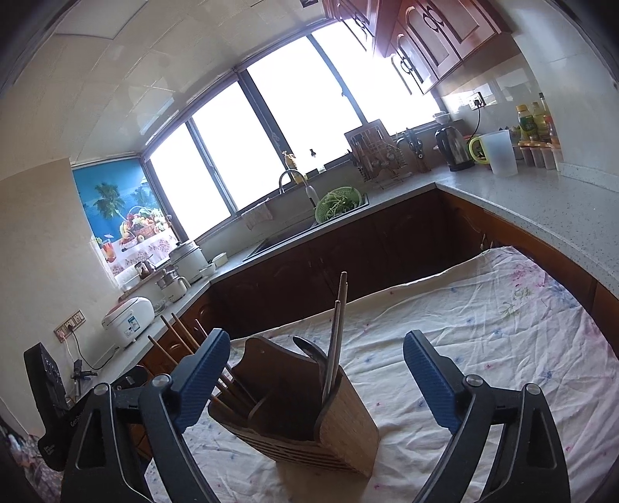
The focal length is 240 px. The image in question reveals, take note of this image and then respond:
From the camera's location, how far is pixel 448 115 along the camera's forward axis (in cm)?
126.5

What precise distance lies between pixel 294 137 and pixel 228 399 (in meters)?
1.856

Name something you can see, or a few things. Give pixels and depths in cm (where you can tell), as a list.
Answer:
- spoon [308,348]: 16.5 cm
- holder [310,422]

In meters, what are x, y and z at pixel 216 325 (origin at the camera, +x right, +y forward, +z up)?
(-0.608, 1.360, -0.369)

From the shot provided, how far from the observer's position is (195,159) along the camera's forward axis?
1873mm

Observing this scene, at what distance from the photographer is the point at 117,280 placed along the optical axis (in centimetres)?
128.7

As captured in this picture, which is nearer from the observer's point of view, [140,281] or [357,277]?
[357,277]

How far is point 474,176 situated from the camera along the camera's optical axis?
2.481ft

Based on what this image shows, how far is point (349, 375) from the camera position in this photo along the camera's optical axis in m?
0.348

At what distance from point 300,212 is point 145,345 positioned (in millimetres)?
1324

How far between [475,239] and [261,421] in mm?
881

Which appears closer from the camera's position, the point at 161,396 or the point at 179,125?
the point at 161,396

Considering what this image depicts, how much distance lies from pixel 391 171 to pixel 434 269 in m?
0.652

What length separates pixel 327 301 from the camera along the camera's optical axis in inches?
53.30

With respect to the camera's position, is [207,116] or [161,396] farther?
[207,116]

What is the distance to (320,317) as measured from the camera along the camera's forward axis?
50.4 cm

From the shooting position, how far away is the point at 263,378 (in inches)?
9.06

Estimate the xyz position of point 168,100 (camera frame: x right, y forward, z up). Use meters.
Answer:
(-1.248, 1.369, 1.411)
